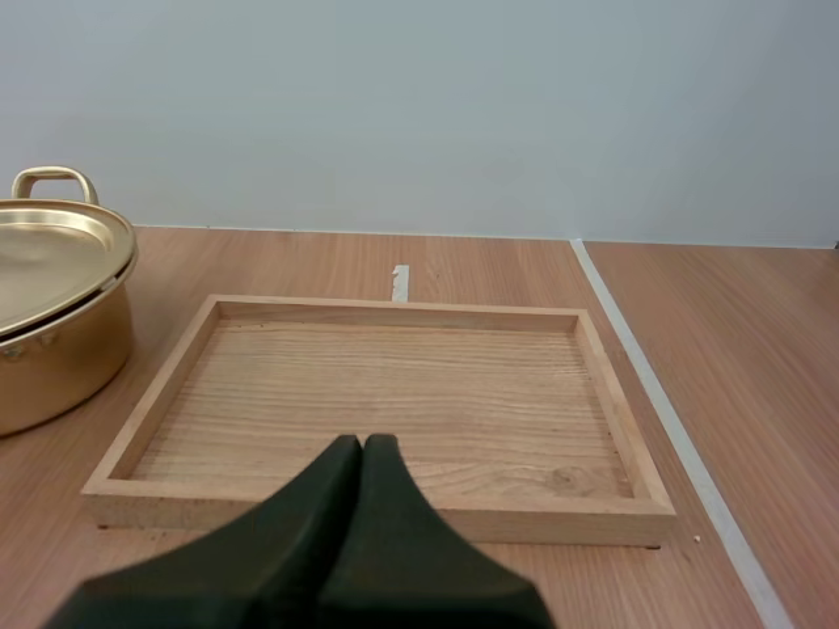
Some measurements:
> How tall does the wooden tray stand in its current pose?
24 mm
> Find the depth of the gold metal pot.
257 mm
